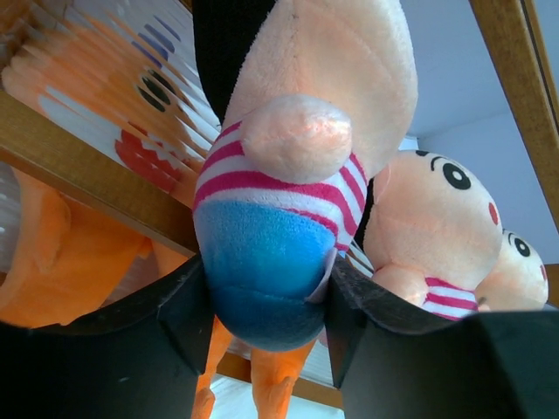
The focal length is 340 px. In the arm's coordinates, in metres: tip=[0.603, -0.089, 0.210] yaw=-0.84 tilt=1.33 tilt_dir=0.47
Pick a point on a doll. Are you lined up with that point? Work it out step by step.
Doll: pixel (431, 243)
Spot straight below the gripper: (268, 251)
Offset right in the picture ≈ 0.098 m
Offset up in the picture ≈ 0.014 m
Picture right, in the arm's axes = (cos(yaw), sin(yaw)) = (cos(-0.84), sin(-0.84)) = (0.667, -0.745)
Picture up, in the arm's axes = (-sin(yaw), cos(yaw)) = (0.745, 0.667)
Move = offset right × picture right + offset up × picture up = 0.098 × (0.667, -0.745) + 0.014 × (0.745, 0.667) = (0.076, -0.064) m
Target = tip + move = (0.603, -0.089) + (0.076, -0.064) = (0.679, -0.153) m
Length of the move = √(0.076² + (-0.064)²) = 0.099 m
Lined up (within 0.02 m)? 0.099 ≥ 0.02, so no
